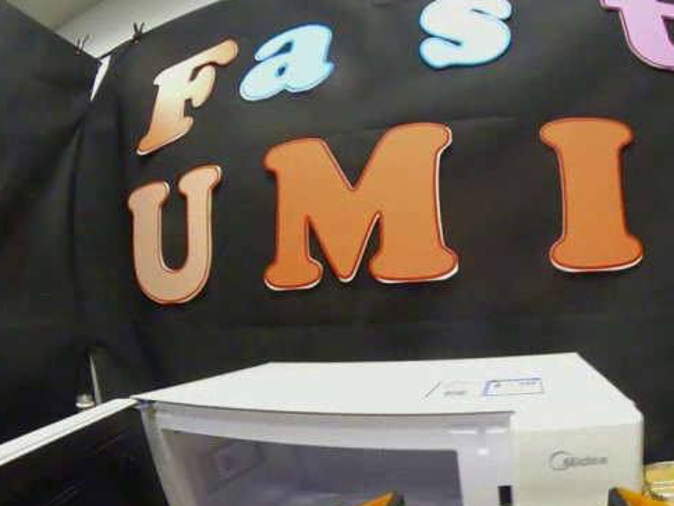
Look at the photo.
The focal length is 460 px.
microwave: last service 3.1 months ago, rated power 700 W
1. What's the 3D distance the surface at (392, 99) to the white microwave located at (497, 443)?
26.8 in.
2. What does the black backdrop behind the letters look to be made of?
It looks like fabric.
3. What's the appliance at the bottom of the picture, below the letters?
It's a microwave with its door open.
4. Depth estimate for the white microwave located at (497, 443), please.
9.3 in.
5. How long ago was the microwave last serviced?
It was last serviced 3.1 months ago.
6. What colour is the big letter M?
The letter M is orange with a darker red-orange outline.
